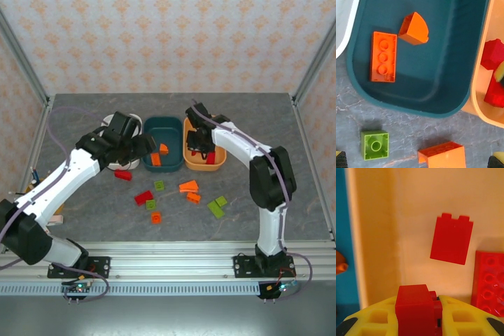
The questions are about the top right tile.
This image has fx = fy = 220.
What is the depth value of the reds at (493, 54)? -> 34.4 centimetres
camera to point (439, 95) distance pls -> 31.9 centimetres
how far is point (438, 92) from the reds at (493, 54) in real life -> 11.0 centimetres
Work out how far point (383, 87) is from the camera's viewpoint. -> 29.2 centimetres
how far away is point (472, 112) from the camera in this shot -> 32.0 centimetres
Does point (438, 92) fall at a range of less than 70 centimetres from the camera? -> Yes
